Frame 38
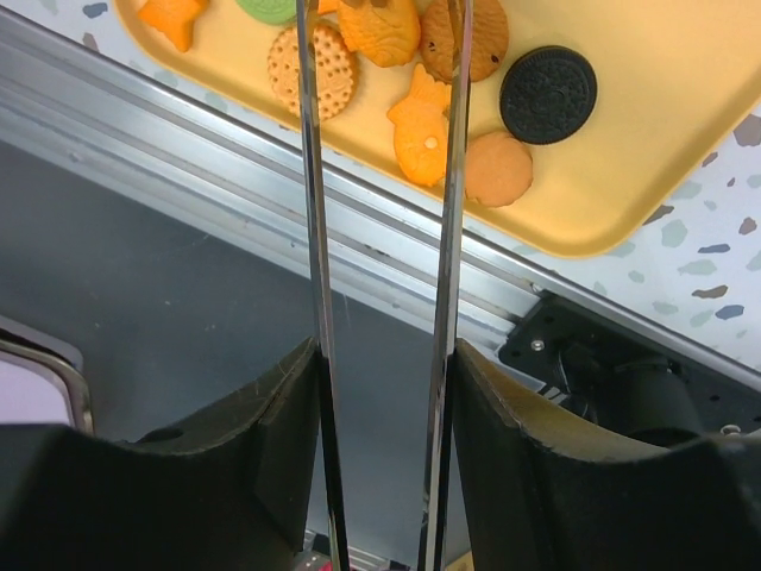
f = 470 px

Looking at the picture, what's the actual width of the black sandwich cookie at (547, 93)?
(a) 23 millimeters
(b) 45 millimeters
(b)
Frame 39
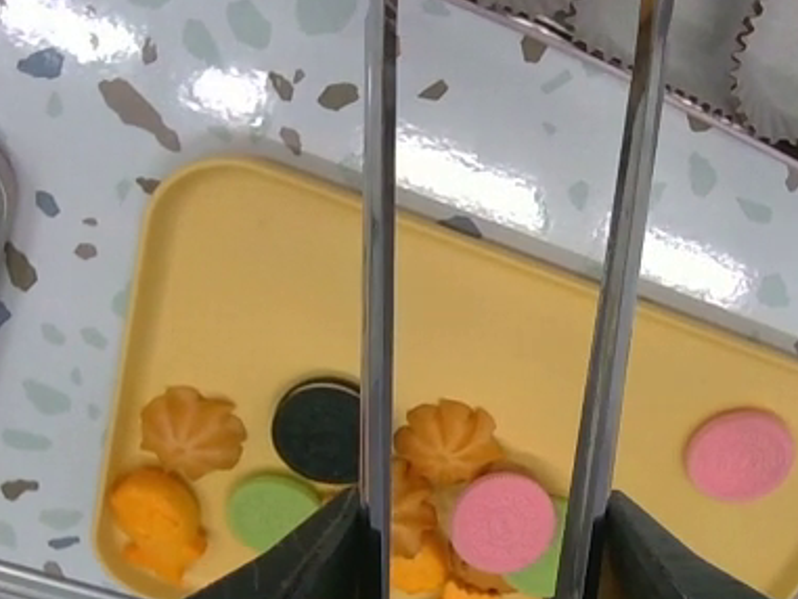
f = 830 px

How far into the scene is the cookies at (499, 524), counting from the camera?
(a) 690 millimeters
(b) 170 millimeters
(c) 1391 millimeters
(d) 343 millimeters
(d)
